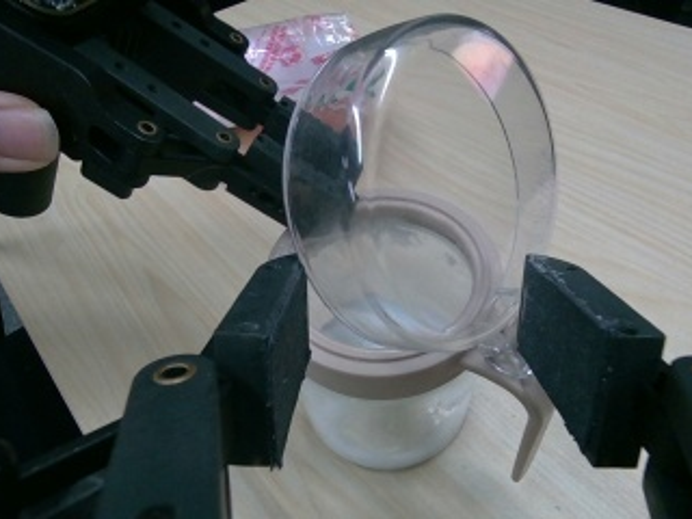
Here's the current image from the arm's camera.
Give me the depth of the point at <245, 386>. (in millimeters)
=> 73mm
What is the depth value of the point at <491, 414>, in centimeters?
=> 21.5cm
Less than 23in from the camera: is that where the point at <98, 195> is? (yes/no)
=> Yes
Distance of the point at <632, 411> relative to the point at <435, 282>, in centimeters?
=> 4.3cm
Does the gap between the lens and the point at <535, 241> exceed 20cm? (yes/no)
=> No
